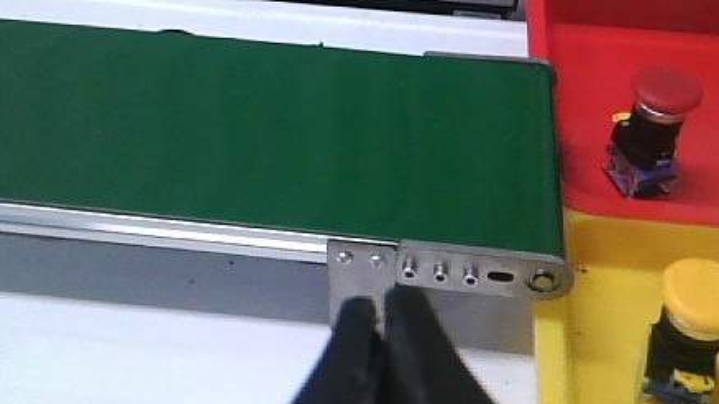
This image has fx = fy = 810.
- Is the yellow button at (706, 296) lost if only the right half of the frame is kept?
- no
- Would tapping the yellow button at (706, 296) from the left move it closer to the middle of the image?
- no
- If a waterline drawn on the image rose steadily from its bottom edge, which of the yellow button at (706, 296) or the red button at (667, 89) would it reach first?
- the yellow button
